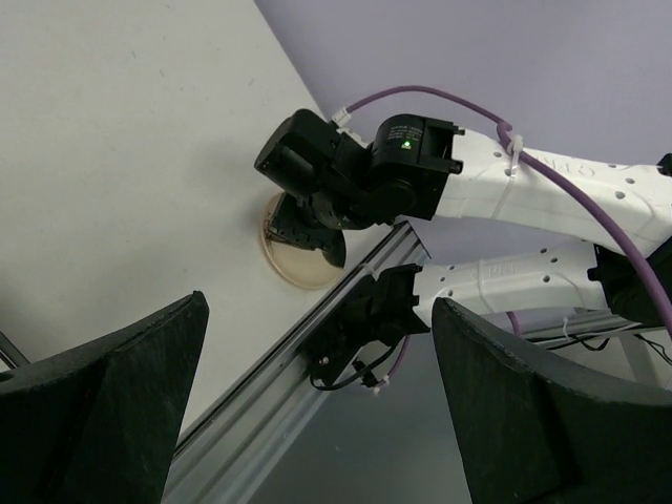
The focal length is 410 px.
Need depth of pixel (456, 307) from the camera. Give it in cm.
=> I'd estimate 13 cm.
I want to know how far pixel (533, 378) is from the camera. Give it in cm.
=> About 8 cm from the camera.
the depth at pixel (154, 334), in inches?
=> I'd estimate 4 in.
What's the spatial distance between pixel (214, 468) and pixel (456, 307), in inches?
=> Somewhere around 15 in.
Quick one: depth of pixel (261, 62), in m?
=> Roughly 0.67 m from the viewpoint.
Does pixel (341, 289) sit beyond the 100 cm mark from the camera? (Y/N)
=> N
